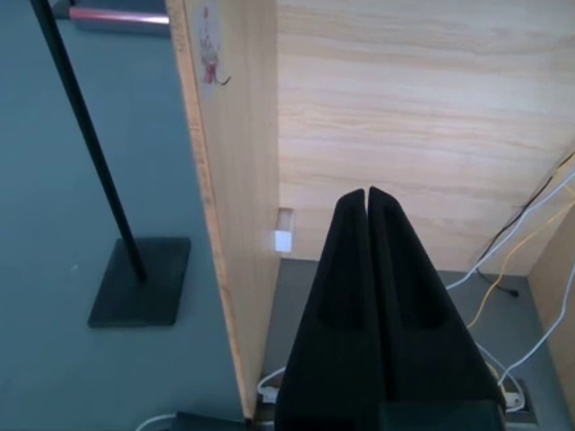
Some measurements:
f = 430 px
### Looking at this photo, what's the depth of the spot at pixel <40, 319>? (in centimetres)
114.3 cm

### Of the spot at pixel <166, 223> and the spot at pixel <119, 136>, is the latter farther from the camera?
yes

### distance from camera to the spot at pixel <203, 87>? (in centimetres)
41.3 cm

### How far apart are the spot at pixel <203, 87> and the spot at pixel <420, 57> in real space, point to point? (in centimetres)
55.7 cm

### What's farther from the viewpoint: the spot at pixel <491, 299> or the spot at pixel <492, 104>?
the spot at pixel <491, 299>

